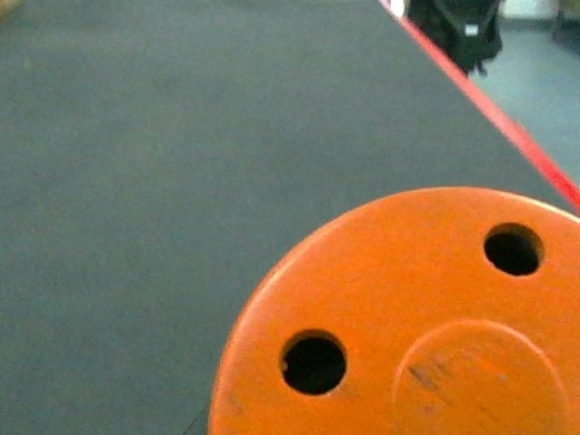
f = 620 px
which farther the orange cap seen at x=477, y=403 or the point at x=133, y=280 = point at x=133, y=280
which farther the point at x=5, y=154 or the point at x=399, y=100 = point at x=399, y=100
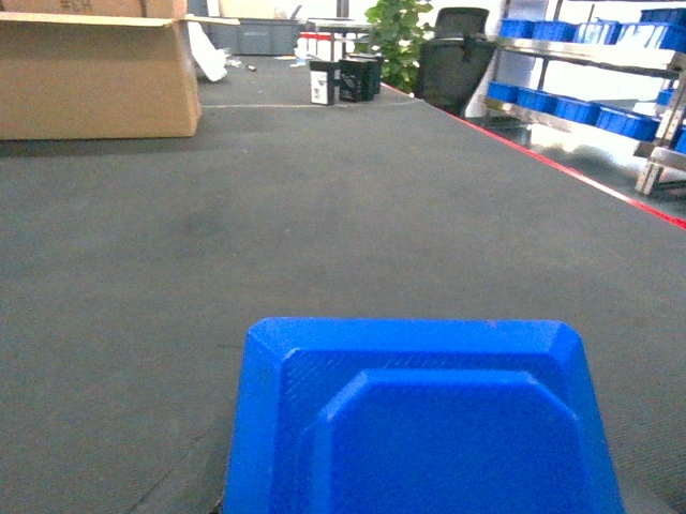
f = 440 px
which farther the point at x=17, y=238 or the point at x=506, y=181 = point at x=506, y=181
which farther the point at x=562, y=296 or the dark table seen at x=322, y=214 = dark table seen at x=322, y=214
